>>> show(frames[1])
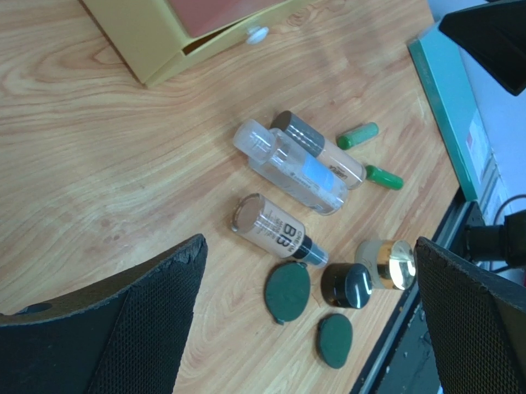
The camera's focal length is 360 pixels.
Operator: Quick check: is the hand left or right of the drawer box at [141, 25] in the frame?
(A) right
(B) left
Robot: A
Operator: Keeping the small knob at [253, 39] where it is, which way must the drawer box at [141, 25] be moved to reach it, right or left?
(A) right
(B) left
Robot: A
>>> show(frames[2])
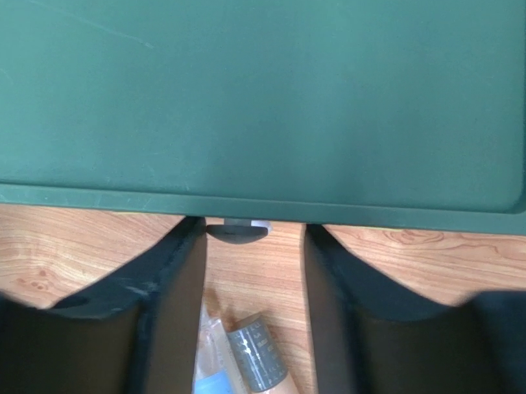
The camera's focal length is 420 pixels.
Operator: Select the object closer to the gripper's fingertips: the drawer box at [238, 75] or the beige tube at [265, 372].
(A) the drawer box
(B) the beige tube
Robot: A
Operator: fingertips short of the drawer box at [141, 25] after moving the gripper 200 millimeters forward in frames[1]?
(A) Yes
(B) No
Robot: B
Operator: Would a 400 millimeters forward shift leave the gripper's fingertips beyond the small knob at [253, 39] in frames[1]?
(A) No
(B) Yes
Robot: B
